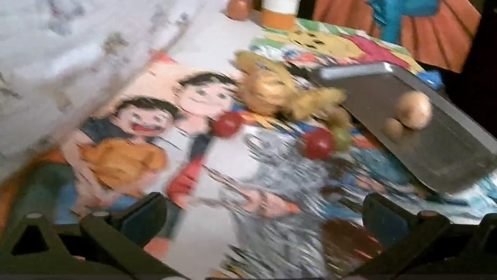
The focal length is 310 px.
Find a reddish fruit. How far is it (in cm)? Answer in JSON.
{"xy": [230, 122], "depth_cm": 30.5}
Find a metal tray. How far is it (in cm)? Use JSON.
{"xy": [453, 152], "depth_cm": 35.1}
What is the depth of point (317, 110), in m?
0.376
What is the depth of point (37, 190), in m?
0.195
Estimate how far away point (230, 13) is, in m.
0.699
